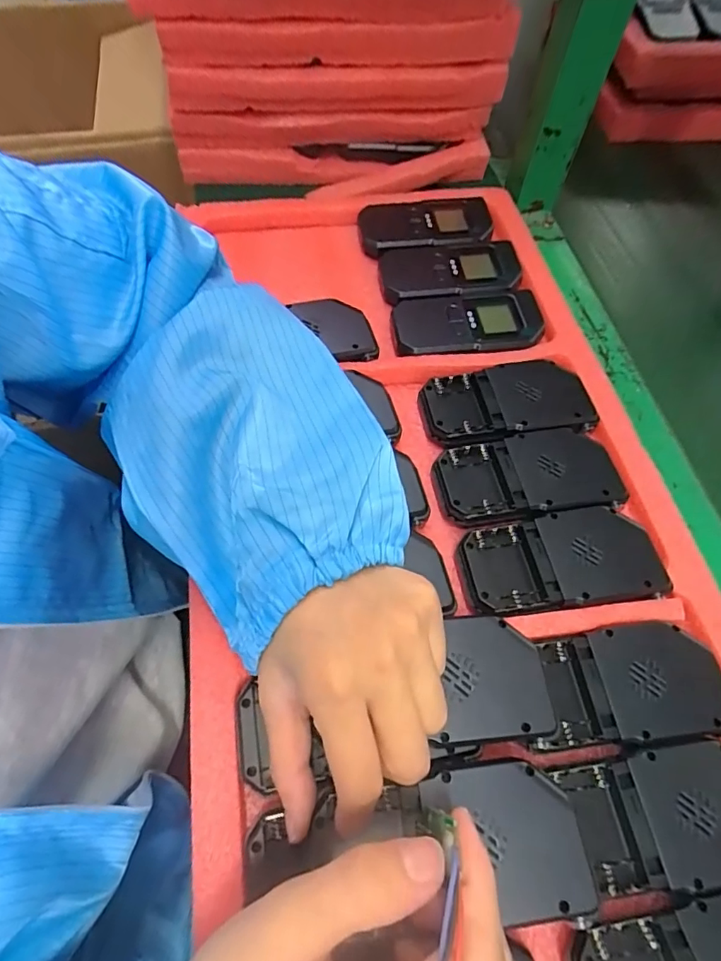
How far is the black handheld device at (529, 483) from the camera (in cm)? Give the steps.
Edge pixels: (436, 486), (612, 462)
Real size ≈ 11.6 cm
Size in the image = √((612 − 436)² + (486 − 462)²) = 178 px
Focal length ≈ 500 px
Depth = focal length × real size / size in the image = 500 × 11.6 / 178 = 32.6 cm
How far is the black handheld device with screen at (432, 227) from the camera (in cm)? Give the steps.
Edge pixels: (358, 234), (490, 214)
Real size ≈ 11.8 cm
Size in the image = √((490 − 358)² + (234 − 214)²) = 134 px
Depth = focal length × real size / size in the image = 500 × 11.8 / 134 = 44.0 cm
